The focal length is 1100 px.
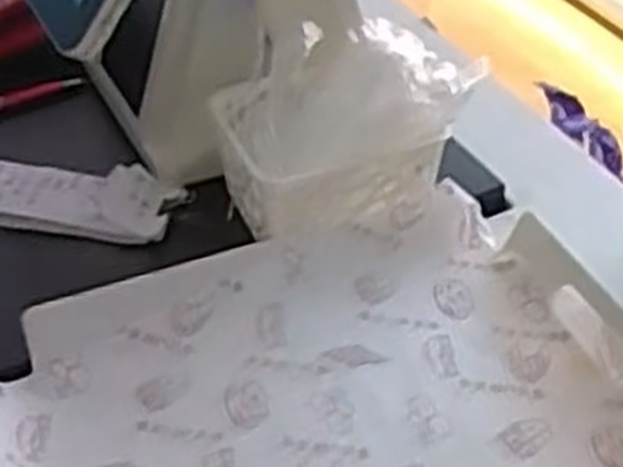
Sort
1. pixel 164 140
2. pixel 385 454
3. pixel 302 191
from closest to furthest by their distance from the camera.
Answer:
pixel 385 454, pixel 302 191, pixel 164 140

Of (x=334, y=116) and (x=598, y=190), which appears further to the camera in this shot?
(x=598, y=190)

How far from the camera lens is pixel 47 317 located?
676 millimetres

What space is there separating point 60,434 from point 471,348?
0.260 m

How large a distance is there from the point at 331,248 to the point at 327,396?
10.7cm

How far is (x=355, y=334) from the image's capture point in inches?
28.27

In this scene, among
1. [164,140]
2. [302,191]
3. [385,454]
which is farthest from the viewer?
[164,140]

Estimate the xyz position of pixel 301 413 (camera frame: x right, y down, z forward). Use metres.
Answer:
(-0.006, 0.107, 0.672)

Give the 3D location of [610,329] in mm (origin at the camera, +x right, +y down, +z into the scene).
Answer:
(190, 60, 702)

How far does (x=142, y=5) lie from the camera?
0.773 meters

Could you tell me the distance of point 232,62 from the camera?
76.2cm

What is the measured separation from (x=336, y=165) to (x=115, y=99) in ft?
0.649

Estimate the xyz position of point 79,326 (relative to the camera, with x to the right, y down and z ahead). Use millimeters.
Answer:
(-142, 56, 688)

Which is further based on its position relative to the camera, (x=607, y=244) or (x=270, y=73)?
(x=607, y=244)

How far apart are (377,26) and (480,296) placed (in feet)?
0.644

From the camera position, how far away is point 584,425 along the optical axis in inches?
25.96

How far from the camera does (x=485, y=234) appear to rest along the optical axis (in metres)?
0.792

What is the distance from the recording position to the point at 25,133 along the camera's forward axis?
0.837 meters

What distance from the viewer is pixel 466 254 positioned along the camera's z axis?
2.529ft

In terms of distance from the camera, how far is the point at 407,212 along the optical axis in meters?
0.758

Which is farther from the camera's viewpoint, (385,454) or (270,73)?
(270,73)

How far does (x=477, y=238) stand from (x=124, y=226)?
0.812ft

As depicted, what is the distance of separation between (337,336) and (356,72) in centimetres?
17.7
